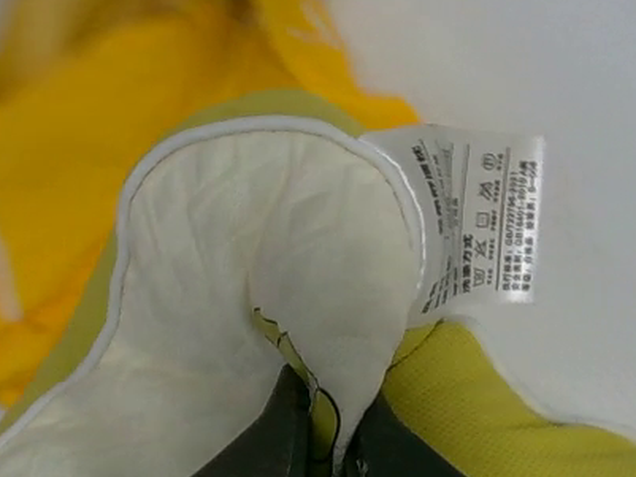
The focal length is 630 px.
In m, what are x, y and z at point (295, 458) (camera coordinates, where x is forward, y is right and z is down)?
(0.088, -0.003, 0.032)

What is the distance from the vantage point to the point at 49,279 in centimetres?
34.3

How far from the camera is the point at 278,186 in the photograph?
0.14 m

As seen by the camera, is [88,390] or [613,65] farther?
[613,65]

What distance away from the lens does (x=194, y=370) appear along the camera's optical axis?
14.0cm

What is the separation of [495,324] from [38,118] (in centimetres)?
28.4

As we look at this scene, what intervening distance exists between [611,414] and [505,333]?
0.07 m

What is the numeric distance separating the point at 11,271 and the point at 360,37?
263 millimetres

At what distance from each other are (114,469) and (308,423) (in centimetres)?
5.3

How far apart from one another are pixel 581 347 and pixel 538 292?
0.126 ft

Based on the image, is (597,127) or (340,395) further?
(597,127)

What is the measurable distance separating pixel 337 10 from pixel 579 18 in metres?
0.16

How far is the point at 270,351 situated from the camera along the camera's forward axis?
13.5 centimetres

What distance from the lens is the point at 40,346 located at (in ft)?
1.10

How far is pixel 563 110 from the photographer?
0.39 m

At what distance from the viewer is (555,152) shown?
0.38 metres

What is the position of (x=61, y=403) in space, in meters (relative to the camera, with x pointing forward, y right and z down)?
(0.140, -0.058, 0.037)

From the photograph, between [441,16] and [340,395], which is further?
[441,16]

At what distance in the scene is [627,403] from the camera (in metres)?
0.33

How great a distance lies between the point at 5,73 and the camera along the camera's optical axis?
1.258ft

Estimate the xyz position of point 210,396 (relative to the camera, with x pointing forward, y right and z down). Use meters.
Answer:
(0.138, -0.024, 0.036)
